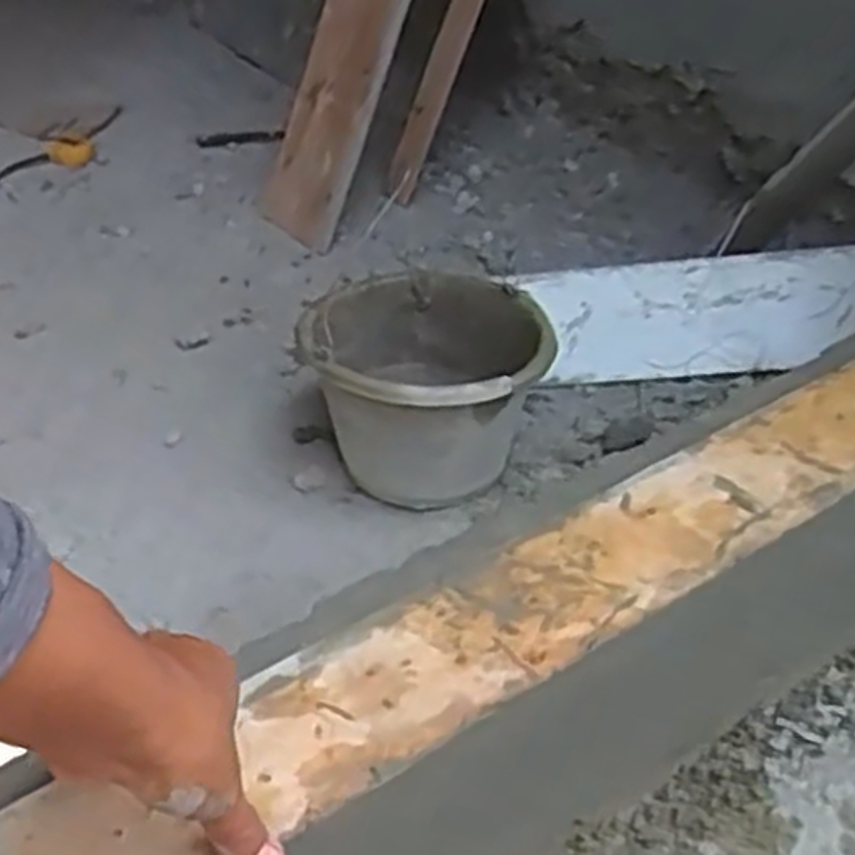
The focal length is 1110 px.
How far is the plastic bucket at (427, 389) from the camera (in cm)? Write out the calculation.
Endpoints: (297, 347), (558, 347)
True size ≈ 24.6 cm
Apparent size = 558 - 297 = 261 px
Depth = focal length · true size / apparent size = 1110 · 24.6 / 261 = 104.6 cm
